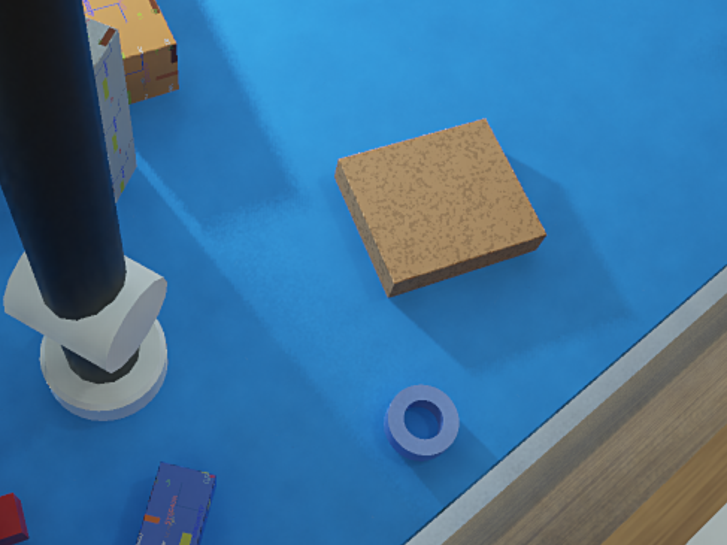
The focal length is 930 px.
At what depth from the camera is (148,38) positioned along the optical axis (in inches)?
31.17

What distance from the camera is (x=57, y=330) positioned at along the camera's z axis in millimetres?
588

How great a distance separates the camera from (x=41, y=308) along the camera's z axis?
584 millimetres

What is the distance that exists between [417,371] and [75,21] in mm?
476

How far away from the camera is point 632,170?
0.891m

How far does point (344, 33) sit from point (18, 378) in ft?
1.460

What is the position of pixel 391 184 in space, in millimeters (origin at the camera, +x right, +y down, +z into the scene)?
(25, -76, 808)

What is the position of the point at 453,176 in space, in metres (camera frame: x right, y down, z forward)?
(0.079, -0.084, 0.820)

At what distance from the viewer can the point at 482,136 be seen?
84.3 cm

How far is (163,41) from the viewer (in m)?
0.793

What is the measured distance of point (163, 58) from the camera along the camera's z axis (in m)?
0.804

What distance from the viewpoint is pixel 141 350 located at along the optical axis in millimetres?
709
